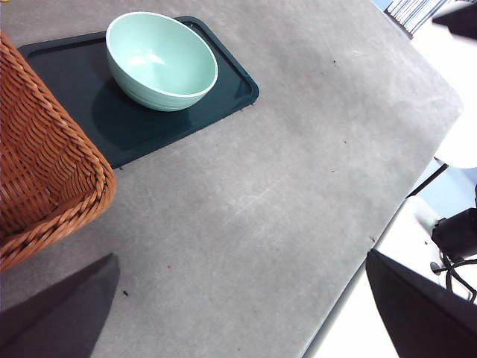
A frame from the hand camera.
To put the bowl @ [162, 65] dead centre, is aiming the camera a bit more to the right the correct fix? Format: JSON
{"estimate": "no"}
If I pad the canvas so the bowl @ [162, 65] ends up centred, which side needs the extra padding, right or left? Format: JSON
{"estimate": "left"}
